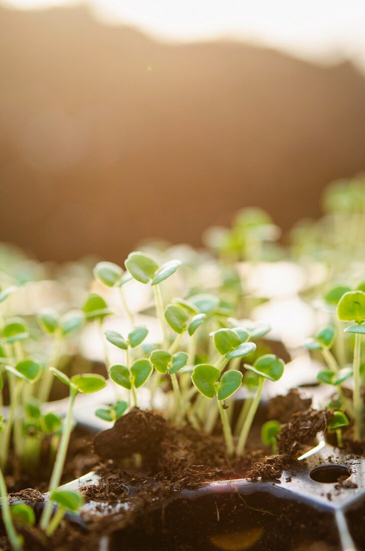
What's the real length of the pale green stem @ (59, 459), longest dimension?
34 millimeters
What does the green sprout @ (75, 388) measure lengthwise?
39 millimeters
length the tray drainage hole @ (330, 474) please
10 millimeters
